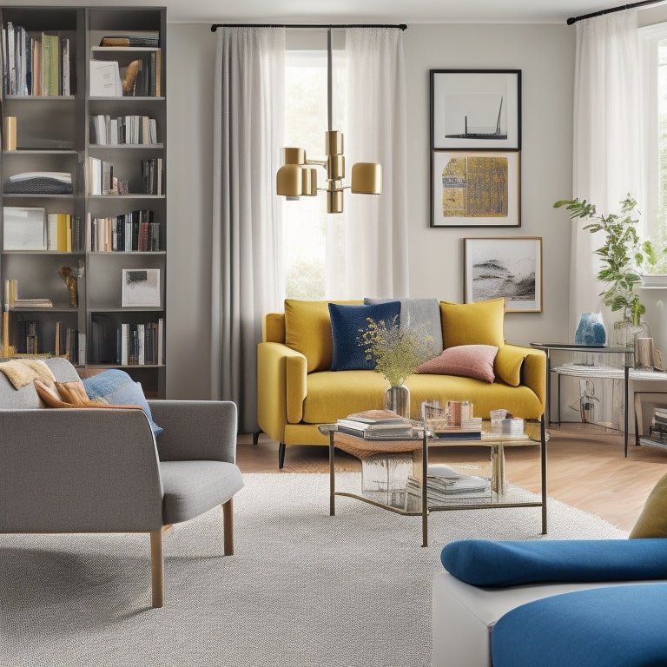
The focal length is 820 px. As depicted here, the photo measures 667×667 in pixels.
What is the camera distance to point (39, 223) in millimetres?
5523

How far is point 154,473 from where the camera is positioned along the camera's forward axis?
97.5 inches

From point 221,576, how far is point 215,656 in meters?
0.65

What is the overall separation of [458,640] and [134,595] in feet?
4.70

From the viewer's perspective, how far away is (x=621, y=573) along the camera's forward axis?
1.49 metres

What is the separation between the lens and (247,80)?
584 centimetres

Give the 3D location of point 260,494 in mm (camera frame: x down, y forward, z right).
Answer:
(795, 4039, -362)

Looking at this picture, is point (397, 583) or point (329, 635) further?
point (397, 583)

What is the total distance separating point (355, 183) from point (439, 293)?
185cm

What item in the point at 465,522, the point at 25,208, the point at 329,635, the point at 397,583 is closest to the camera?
the point at 329,635

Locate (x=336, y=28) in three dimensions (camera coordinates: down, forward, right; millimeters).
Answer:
(-2213, 5934, 22)

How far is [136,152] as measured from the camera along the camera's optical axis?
5789mm

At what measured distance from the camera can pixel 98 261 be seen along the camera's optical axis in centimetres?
586

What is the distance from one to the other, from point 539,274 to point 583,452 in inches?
59.8

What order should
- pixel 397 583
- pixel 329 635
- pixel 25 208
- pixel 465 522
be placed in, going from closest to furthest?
pixel 329 635 → pixel 397 583 → pixel 465 522 → pixel 25 208

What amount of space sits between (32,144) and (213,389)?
2.12 m

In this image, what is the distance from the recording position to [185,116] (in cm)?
595

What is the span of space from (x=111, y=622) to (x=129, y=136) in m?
3.91

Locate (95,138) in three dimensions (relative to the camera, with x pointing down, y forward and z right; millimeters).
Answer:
(-1317, 5527, -1604)

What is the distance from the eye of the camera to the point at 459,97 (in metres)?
6.04

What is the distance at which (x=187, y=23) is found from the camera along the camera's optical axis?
19.5ft

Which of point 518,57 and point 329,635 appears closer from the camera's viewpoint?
point 329,635
